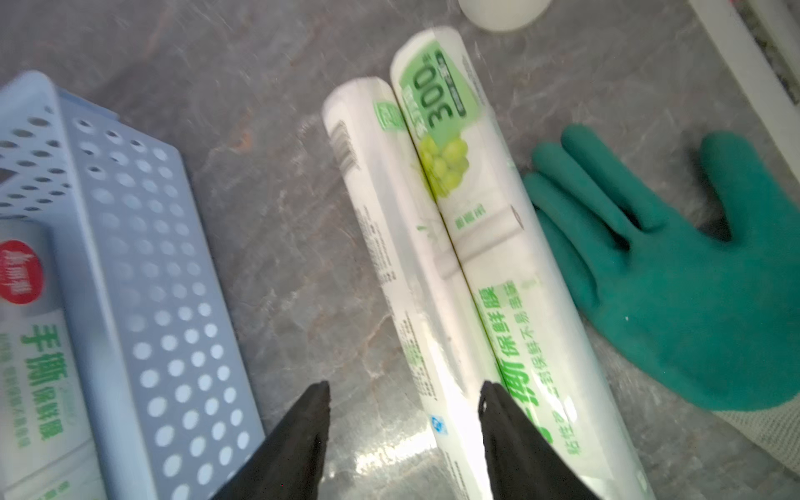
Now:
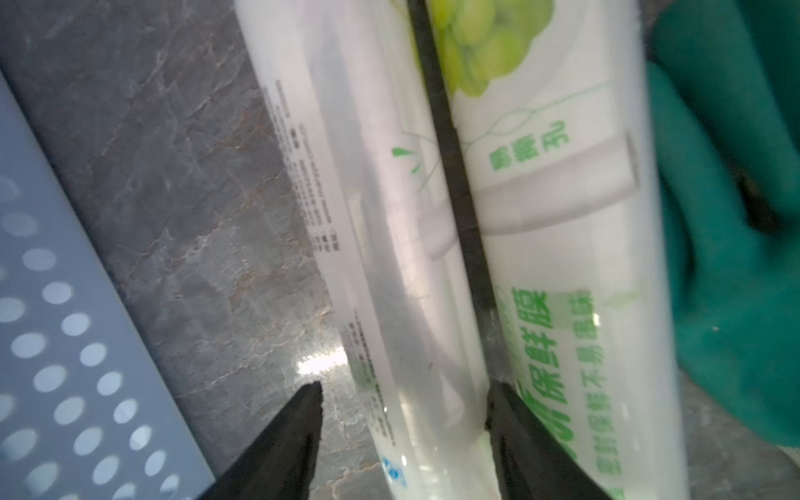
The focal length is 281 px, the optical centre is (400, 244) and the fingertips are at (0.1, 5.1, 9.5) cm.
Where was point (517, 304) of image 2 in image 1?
[482, 298]
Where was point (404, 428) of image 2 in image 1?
[440, 385]
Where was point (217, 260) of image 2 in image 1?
[302, 307]
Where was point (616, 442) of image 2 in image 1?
[550, 374]
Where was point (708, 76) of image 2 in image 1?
[560, 178]
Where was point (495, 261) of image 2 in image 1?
[468, 277]
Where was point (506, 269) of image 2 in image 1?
[473, 279]
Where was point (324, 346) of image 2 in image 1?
[370, 364]
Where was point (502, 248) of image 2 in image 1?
[469, 268]
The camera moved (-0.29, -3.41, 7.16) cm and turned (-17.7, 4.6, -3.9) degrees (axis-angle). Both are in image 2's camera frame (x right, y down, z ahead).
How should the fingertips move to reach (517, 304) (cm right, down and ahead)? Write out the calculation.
In image 1: (482, 298)
Lens distortion: small
With the camera's turn undone = (482, 298) rotated by (17.7, -4.6, 3.9) degrees = (456, 215)
Disparity in y = 215 - 304 = -89 px
Pixels from centre = 215 - 244 = -29 px
Depth = (focal length × move down - pixels from centre × move ahead) / disparity = (281 × (-3.41) - (-29) × 7.16) / (-89) = (-958.21 - (-207.64)) / (-89) = -750.57 / (-89) = 8.4 cm
Right of the camera = (x - centre x) × depth / focal length = (517 - 400) × 8.4 / 281 = 3.5 cm
Down from the camera = (y - centre y) × depth / focal length = (304 - 244) × 8.4 / 281 = 1.8 cm
Offset = (right, down, depth) - fingertips = (3.5, 1.8, 8.4) - (0.1, 5.1, 9.5) = (3.4, -3.3, -1.1) cm
If I closed now, would that point be between the fingertips? no
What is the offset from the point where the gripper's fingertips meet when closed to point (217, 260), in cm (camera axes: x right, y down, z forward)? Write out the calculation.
In image 1: (302, 307)
Lens distortion: small
With the camera's turn undone = (302, 307) rotated by (17.7, -4.6, 3.9) degrees = (277, 212)
Disparity in x = 277 - 217 = 60 px
Pixels from centre = 277 - 400 = -123 px
Depth = (focal length × move right - pixels from centre × move ahead) / disparity = (281 × (-0.29) - (-123) × 7.16) / 60 = (-81.49 - (-880.68)) / 60 = 799.19 / 60 = 13.3 cm
Right of the camera = (x - centre x) × depth / focal length = (217 - 400) × 13.3 / 281 = -8.7 cm
Down from the camera = (y - centre y) × depth / focal length = (260 - 244) × 13.3 / 281 = 0.8 cm
Offset = (right, down, depth) - fingertips = (-8.7, 0.8, 13.3) - (0.1, 5.1, 9.5) = (-8.8, -4.3, 3.8) cm
If I closed now, would that point be between the fingertips? no
